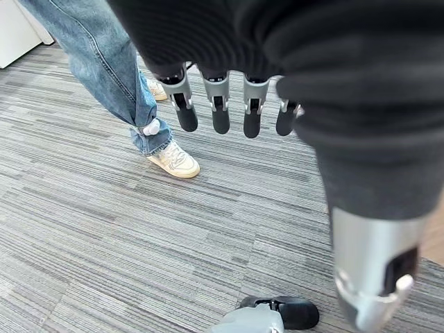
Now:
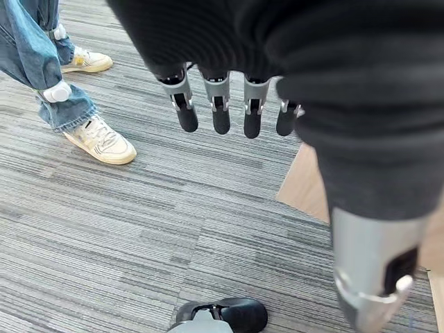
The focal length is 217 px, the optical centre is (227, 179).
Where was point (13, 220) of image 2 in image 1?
[109, 221]
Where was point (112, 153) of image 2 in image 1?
[182, 169]
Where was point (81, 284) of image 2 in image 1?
[163, 274]
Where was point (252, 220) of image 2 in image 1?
[301, 229]
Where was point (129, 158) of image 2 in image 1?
[195, 173]
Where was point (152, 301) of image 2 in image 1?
[219, 292]
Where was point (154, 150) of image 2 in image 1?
[213, 166]
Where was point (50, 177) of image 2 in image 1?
[135, 188]
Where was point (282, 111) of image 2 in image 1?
on the gripper
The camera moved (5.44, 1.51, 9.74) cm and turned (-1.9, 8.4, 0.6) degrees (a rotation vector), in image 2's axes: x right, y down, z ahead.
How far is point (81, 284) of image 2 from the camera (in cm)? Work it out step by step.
In image 1: (163, 274)
Lens distortion: small
Corrected for the turn = (163, 274) rotated by (1.9, -8.4, -0.6) degrees = (129, 271)
Parallax in x = 129 - 81 = 48 px
Pixels from centre = 129 - 227 = -98 px
Depth = (focal length · move right - pixels from centre · move ahead) / parallax = (217 · 5.44 - (-98) · 9.74) / 48 = (1180.48 - (-954.52)) / 48 = 2135 / 48 = 44.5 cm
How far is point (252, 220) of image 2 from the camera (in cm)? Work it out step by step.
In image 1: (301, 229)
Lens distortion: small
Corrected for the turn = (301, 229) rotated by (1.9, -8.4, -0.6) degrees = (267, 219)
Parallax in x = 267 - 252 = 15 px
Pixels from centre = 267 - 227 = 40 px
Depth = (focal length · move right - pixels from centre · move ahead) / parallax = (217 · 5.44 - 40 · 9.74) / 15 = (1180.48 - 389.6) / 15 = 790.88 / 15 = 52.7 cm
